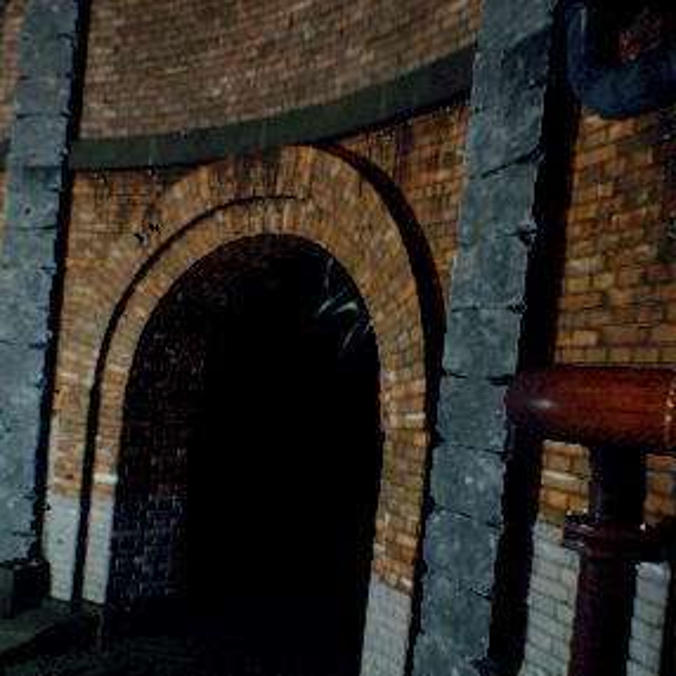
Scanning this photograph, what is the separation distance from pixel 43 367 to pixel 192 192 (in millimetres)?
2370

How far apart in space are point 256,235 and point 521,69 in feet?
9.99

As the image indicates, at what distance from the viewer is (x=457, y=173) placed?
16.4 ft

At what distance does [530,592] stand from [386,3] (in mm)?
4324

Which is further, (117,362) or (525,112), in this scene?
(117,362)

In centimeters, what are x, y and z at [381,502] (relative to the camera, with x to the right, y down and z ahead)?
(31, 117, 526)

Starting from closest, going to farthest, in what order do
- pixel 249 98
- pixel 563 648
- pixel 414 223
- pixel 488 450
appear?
pixel 563 648 → pixel 488 450 → pixel 414 223 → pixel 249 98

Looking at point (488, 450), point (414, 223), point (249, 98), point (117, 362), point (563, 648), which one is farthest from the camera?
point (117, 362)

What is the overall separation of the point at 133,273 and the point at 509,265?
14.1 feet

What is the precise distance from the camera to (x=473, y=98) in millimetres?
4629

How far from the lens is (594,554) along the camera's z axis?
2795 mm

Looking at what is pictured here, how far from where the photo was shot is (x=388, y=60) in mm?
5756

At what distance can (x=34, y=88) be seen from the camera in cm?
793

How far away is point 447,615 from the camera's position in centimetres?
417

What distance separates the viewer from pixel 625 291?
3.57 meters

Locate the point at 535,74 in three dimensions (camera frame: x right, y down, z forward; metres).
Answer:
(1.04, -1.37, 4.15)

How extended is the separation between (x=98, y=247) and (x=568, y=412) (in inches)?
259

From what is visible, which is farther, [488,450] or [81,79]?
[81,79]

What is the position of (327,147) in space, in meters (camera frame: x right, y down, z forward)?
(-0.08, -1.48, 6.18)

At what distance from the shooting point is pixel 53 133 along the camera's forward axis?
7810mm

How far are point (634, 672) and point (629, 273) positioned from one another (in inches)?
70.3

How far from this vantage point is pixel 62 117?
7.79 m

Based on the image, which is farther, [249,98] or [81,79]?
[81,79]
